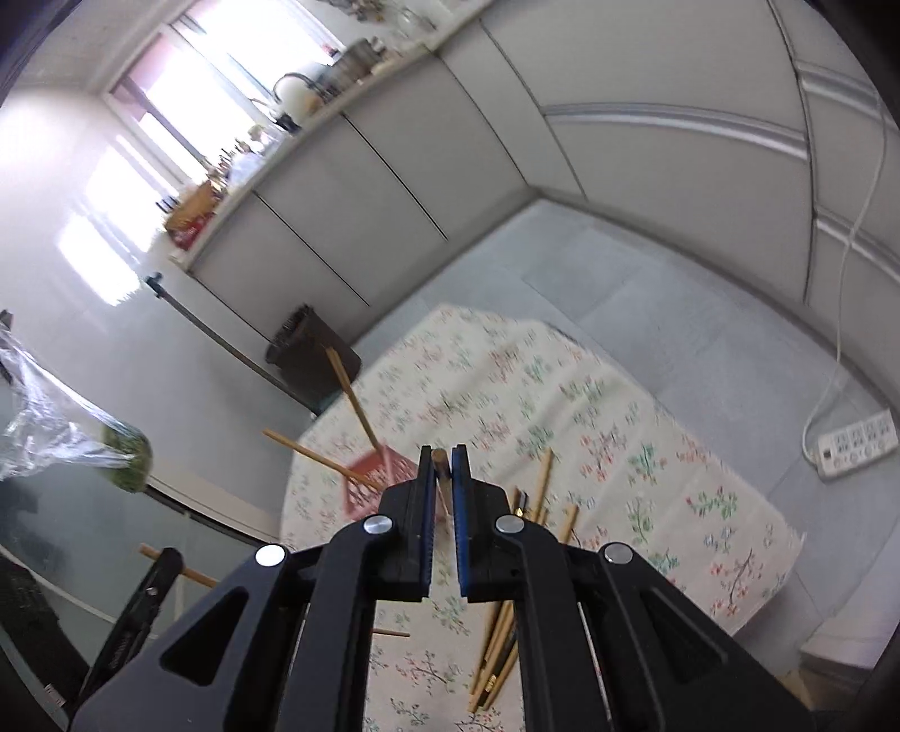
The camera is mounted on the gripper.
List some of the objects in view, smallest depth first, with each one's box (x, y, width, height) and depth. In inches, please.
- pink plastic basket: [343, 445, 75, 76]; 15.1 in
- black trash bin: [266, 305, 95, 110]; 42.3 in

